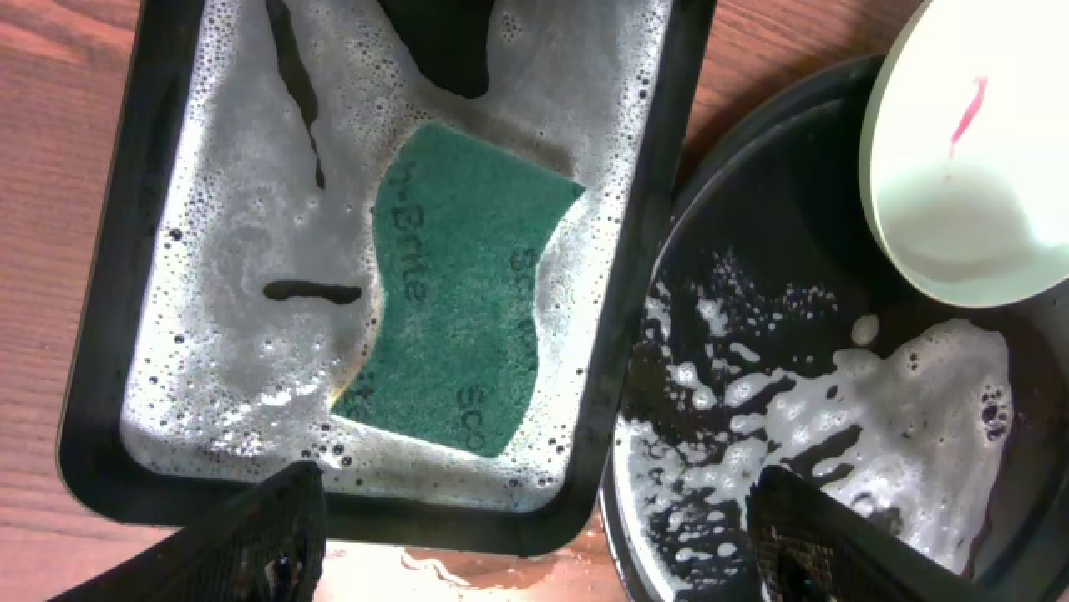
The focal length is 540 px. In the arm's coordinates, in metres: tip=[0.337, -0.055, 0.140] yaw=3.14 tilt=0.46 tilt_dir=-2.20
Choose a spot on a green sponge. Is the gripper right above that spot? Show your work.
Green sponge: at (460, 286)
Going straight down, the gripper lands at: (449, 365)
Offset right in the picture ≈ 0.004 m
Offset up in the picture ≈ 0.030 m
Picture right, in the arm's axes = (cos(yaw), sin(yaw)) = (cos(3.14), sin(3.14)) = (-1.000, 0.002)
Picture up, in the arm's axes = (-sin(yaw), cos(yaw)) = (-0.002, -1.000)
Move = offset right × picture right + offset up × picture up = 0.004 × (-1.000, 0.002) + 0.030 × (-0.002, -1.000) = (-0.004, -0.030) m
New position = tip + move = (0.337, -0.055) + (-0.004, -0.030) = (0.333, -0.085) m
Distance to move = √((-0.004)² + (-0.030)²) = 0.030 m
Lined up (within 0.02 m)? 0.030 ≥ 0.02, so no
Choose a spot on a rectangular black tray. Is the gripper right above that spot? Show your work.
Rectangular black tray: at (116, 335)
Going straight down, the gripper lands at: (449, 365)
Offset right in the picture ≈ -0.116 m
Offset up in the picture ≈ 0.013 m
Picture right, in the arm's axes = (cos(yaw), sin(yaw)) = (cos(3.14), sin(3.14)) = (-1.000, 0.002)
Picture up, in the arm's axes = (-sin(yaw), cos(yaw)) = (-0.002, -1.000)
Move = offset right × picture right + offset up × picture up = -0.116 × (-1.000, 0.002) + 0.013 × (-0.002, -1.000) = (0.116, -0.013) m
New position = tip + move = (0.337, -0.055) + (0.116, -0.013) = (0.453, -0.068) m
Distance to move = √(0.116² + (-0.013)²) = 0.117 m
Lined up (within 0.02 m)? 0.117 ≥ 0.02, so no
